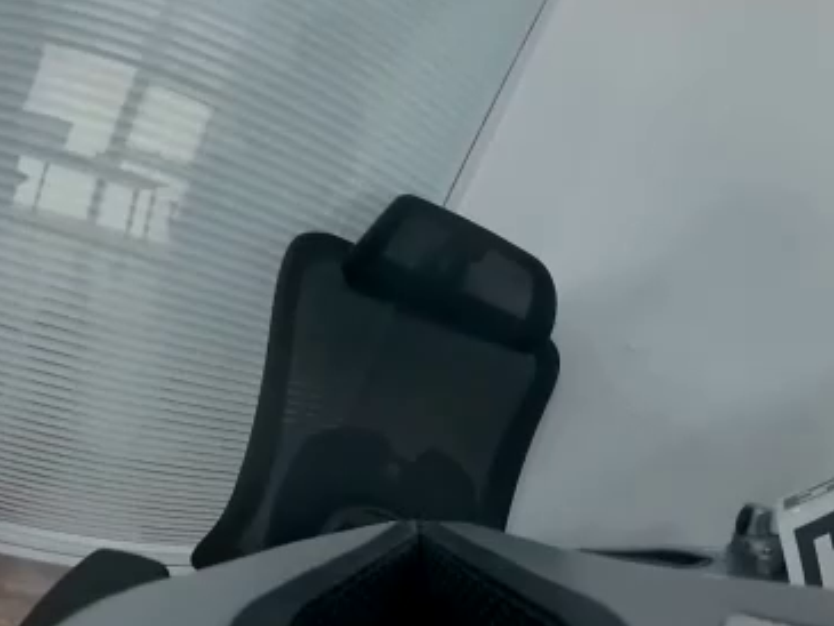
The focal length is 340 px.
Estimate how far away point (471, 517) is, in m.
0.548
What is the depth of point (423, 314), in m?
0.565
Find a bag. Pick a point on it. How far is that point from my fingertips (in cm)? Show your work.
Where the fingertips would meet: pixel (437, 515), depth ≈ 11.0 cm
Bag: pixel (373, 464), depth ≈ 50.4 cm
Ahead = object depth - fingertip depth = 50.4 - 11.0 = 39.4 cm
Right of the fingertips ≈ -6.9 cm
Down from the fingertips ≈ 10.9 cm
Straight-line distance = √(ahead² + right² + down²) = √(39.4² + (-6.9)² + 10.9²) = 41.5 cm
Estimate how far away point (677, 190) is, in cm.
51.2
